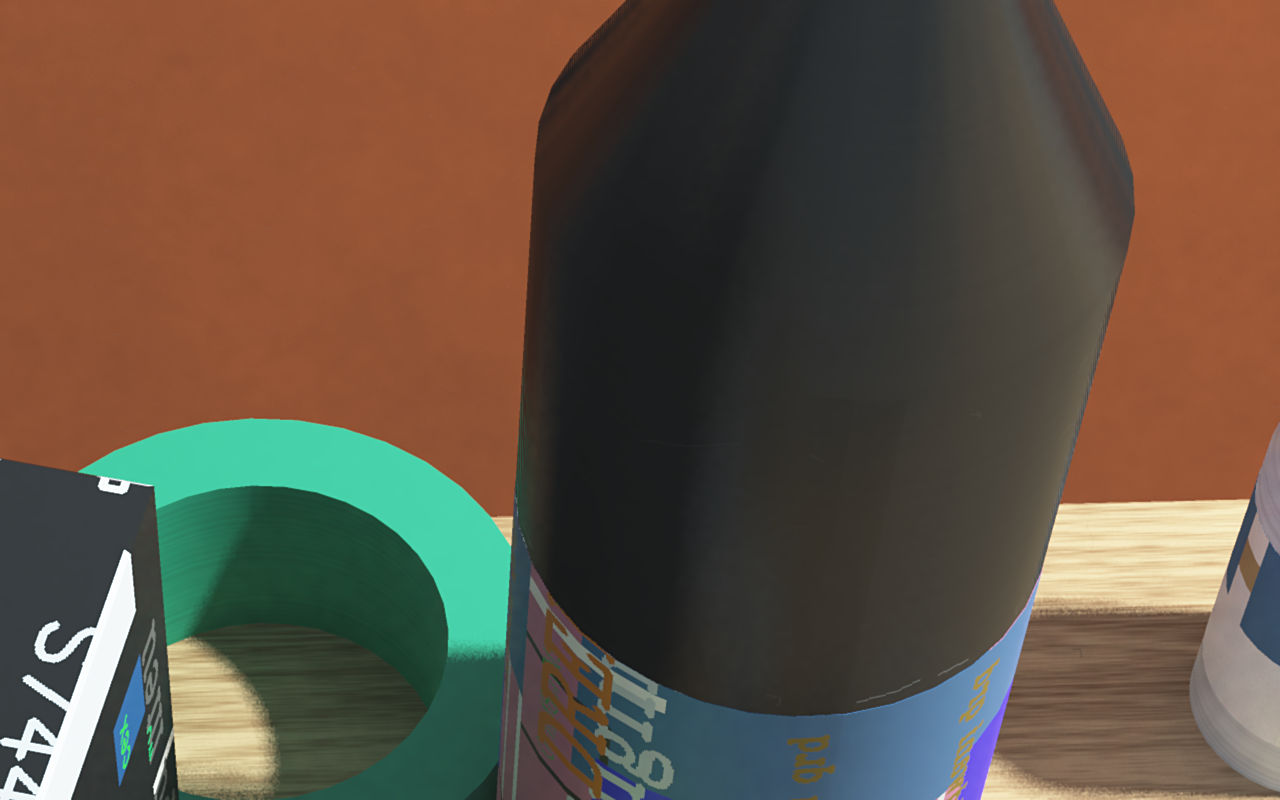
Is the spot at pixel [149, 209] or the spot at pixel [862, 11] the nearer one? the spot at pixel [862, 11]
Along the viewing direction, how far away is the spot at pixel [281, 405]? 44.4 inches
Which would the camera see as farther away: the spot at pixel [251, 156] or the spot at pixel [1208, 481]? the spot at pixel [1208, 481]
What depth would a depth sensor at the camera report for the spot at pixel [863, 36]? 16.8 inches
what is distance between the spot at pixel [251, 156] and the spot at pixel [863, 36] 24.6 inches
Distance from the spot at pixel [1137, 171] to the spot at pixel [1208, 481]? 7.0 inches
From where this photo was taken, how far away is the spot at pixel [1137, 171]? 42.2 inches
